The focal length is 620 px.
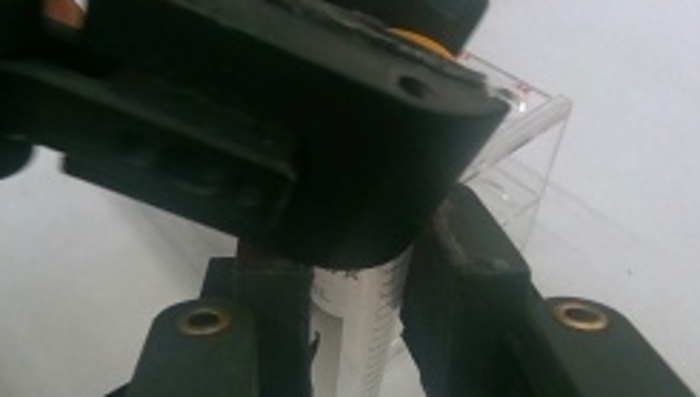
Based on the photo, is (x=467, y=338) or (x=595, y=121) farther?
(x=595, y=121)

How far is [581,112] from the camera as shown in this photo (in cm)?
31.0

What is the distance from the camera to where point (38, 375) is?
201mm

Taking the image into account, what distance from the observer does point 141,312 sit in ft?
0.72

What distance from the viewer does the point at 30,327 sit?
0.21 m

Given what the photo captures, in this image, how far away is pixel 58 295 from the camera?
22.5cm

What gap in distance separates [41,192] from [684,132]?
0.29 metres

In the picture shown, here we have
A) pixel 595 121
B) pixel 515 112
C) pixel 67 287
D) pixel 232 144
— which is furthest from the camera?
pixel 595 121

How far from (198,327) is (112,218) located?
20.1cm

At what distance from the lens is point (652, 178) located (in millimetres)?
277

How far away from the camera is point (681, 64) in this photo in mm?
341

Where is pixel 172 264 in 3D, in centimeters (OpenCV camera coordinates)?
(-6.9, 2.6, 23.7)

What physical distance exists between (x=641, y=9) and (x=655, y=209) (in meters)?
0.17

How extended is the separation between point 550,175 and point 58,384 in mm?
213

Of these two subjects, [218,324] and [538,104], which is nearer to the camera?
[218,324]

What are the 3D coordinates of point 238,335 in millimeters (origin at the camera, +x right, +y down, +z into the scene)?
(-12, 15, 68)

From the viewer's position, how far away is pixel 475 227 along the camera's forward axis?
8.4cm
